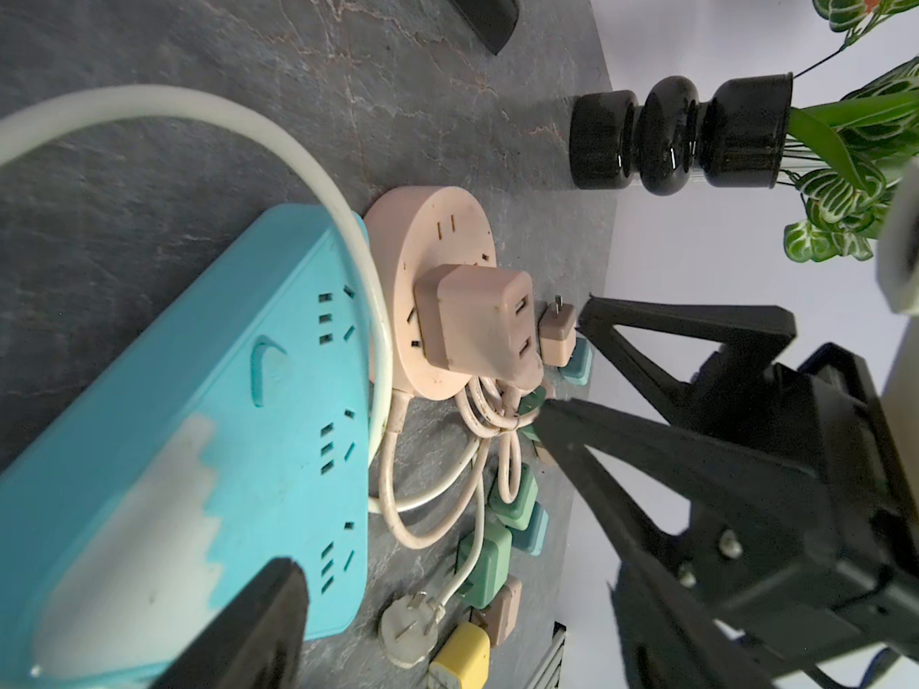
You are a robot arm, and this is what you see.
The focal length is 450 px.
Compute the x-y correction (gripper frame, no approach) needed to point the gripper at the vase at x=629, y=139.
17.1 centimeters to the right / 3.9 centimeters up.
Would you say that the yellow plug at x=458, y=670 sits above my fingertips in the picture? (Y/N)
N.
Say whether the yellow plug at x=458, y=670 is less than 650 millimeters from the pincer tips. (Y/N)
Y.
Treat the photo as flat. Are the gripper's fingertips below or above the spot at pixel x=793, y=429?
Below.
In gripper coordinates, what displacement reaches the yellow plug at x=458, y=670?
0.4 centimeters to the right / 24.4 centimeters down / 11.1 centimeters forward.
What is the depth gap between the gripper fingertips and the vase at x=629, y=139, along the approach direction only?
Around 40.3 centimeters.
